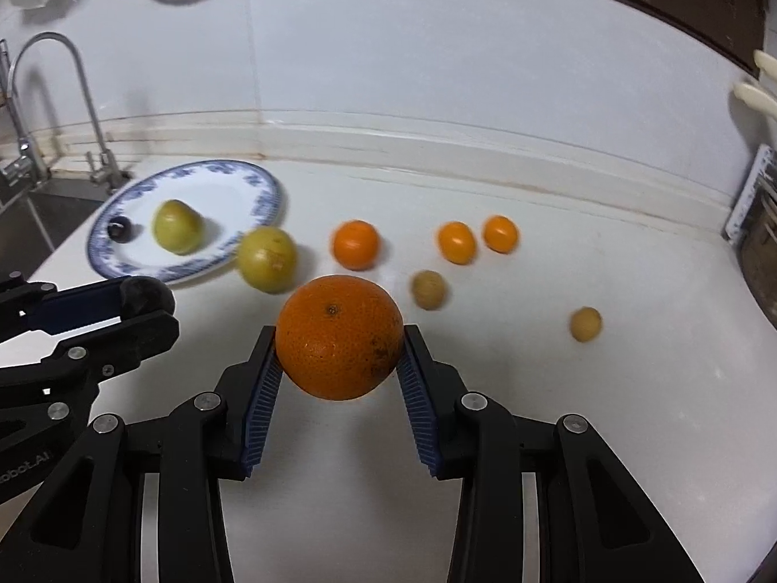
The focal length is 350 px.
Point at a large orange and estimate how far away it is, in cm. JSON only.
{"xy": [338, 327], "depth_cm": 9.7}
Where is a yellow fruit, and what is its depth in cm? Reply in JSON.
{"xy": [265, 257], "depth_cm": 24.3}
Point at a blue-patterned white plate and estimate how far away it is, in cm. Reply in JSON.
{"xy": [236, 198], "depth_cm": 36.4}
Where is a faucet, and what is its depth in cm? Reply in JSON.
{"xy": [109, 175], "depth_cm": 42.7}
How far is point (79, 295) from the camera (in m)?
0.127
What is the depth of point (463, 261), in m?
0.277
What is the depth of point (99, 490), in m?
0.042
